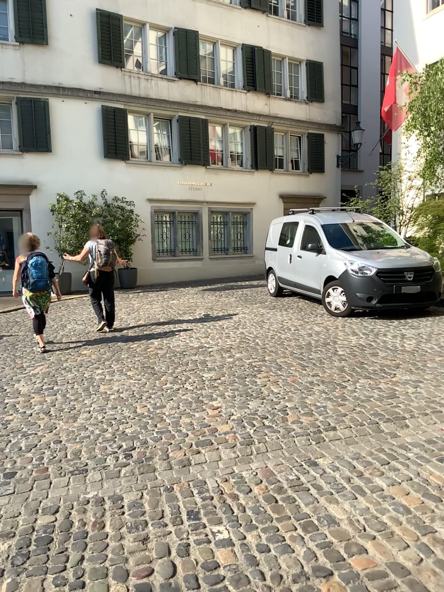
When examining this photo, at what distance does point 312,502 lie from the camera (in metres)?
2.66

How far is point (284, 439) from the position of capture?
11.4ft

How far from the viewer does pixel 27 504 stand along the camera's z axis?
9.27 ft

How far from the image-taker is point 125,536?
2453 millimetres

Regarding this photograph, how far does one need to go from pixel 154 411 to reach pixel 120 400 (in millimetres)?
492

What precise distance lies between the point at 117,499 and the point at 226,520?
679mm

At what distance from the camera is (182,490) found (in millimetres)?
2881

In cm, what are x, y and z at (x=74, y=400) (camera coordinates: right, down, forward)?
(-138, 98, 458)

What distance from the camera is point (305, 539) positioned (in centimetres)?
234

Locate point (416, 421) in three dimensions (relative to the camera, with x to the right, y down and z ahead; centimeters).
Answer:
(146, 95, 371)

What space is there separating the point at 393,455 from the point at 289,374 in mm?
1814

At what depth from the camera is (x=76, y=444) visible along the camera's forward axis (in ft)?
11.9

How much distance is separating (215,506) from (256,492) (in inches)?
10.3

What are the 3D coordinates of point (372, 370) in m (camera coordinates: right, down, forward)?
(1.49, 0.76, 4.93)

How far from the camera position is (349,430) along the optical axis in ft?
11.8

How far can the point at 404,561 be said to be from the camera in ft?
7.02
